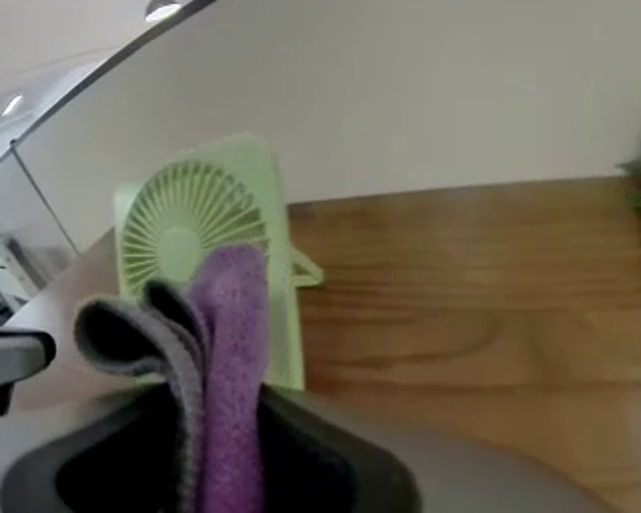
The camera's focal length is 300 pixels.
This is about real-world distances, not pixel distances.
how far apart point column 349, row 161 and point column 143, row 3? 5.660m
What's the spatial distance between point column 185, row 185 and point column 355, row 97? 0.206m
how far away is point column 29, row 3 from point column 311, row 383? 5.076m
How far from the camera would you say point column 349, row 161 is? 0.332m
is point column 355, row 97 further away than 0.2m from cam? yes
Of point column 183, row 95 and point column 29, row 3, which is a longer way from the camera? point column 29, row 3
